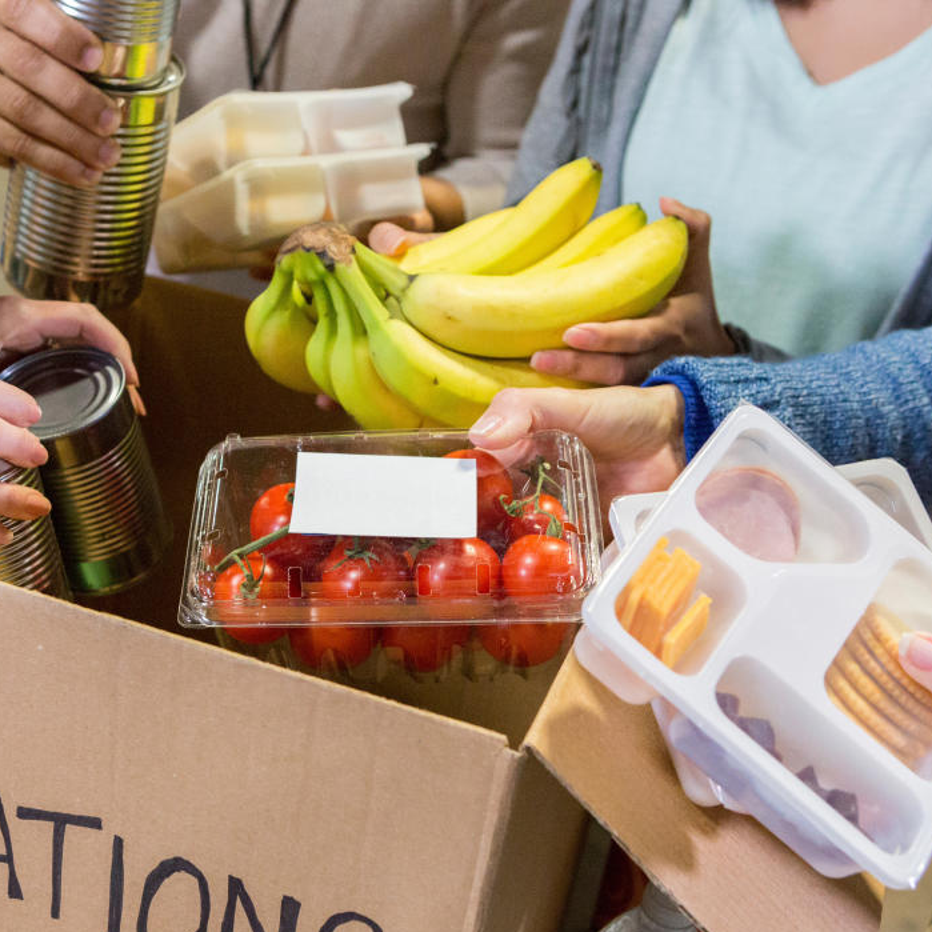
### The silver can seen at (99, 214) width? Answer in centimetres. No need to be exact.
7 centimetres

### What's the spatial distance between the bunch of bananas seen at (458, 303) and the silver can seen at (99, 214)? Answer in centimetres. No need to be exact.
19 centimetres

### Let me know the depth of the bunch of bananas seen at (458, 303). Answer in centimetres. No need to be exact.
72 centimetres

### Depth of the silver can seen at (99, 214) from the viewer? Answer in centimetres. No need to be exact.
80 centimetres

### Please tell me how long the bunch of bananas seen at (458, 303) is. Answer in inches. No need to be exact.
8 inches

